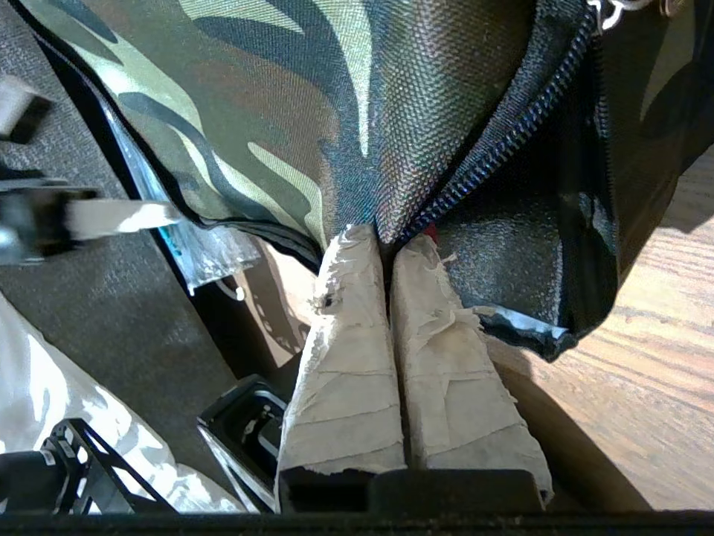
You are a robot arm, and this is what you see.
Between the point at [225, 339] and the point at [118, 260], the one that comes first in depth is the point at [118, 260].
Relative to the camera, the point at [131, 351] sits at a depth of 799 millimeters.
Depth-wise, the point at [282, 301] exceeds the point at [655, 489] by 371 millimeters.
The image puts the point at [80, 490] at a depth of 604 millimeters.
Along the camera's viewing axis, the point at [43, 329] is 679 millimeters out.
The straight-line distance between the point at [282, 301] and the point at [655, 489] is 577 millimeters.
